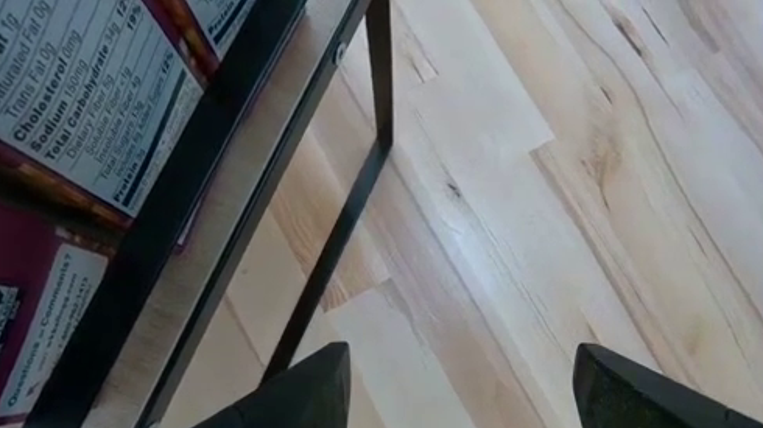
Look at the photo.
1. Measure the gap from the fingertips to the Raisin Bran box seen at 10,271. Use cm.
9.1 centimeters away.
